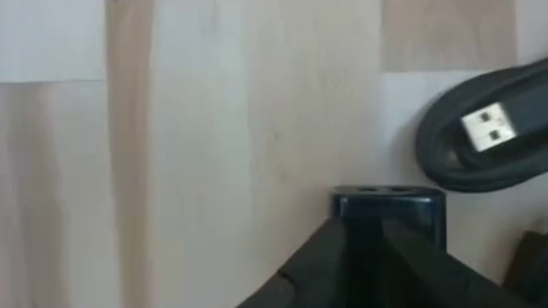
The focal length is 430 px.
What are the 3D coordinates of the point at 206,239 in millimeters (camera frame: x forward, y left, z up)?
(128, 19, -25)

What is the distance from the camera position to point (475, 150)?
0.111 m

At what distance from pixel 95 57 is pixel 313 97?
62mm

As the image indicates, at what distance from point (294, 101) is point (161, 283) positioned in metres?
0.065

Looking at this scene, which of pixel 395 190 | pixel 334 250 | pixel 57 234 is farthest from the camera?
pixel 57 234

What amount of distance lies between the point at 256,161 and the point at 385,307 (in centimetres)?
5.4

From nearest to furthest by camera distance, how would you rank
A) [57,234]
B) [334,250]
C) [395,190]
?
[334,250]
[395,190]
[57,234]

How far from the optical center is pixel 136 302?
0.425ft

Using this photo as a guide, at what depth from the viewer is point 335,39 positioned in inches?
4.86

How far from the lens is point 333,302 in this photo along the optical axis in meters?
0.067

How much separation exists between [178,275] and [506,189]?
96 millimetres

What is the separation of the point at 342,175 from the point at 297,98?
2.6 cm

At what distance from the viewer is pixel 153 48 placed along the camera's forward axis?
12.6 cm

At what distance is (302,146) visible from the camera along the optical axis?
0.125 metres

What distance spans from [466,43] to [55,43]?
11.6 cm

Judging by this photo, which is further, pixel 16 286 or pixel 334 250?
pixel 16 286

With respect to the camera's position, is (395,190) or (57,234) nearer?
(395,190)

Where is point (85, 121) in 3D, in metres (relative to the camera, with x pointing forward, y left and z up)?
(0.127, 0.052, 0.009)

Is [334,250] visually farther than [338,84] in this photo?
No

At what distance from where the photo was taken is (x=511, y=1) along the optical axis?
0.121 meters

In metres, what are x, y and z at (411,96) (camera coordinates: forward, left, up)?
(0.123, -0.040, 0.017)

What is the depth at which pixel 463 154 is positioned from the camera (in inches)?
4.40

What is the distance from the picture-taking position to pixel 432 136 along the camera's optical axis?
4.47 inches
